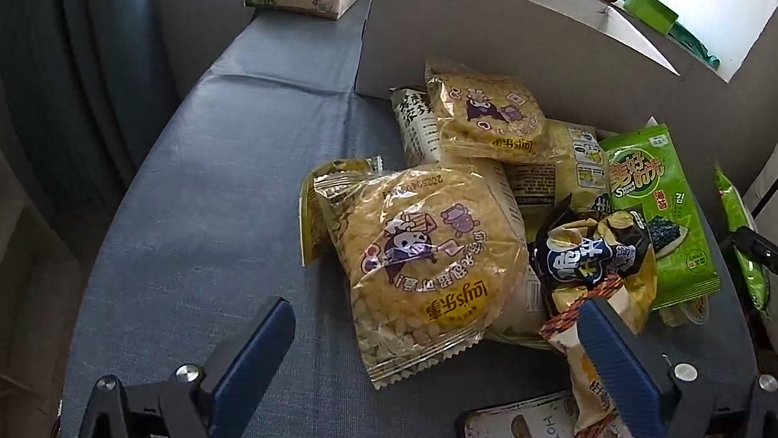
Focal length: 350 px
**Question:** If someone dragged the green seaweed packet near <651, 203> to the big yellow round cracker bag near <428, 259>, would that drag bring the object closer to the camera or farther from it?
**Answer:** closer

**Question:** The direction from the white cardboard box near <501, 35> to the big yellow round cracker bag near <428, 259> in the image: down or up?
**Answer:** down

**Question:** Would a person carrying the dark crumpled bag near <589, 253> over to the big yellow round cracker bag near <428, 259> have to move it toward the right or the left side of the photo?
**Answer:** left

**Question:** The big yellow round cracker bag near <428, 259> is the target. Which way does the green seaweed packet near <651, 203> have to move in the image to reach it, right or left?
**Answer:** left

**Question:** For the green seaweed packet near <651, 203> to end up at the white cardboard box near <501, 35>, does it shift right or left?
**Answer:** left

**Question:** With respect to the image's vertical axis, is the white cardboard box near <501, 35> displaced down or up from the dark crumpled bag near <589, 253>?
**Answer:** up

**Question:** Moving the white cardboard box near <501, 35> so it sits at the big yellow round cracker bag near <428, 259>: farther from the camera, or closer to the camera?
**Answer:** closer

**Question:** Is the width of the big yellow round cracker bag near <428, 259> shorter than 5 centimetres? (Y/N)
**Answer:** N

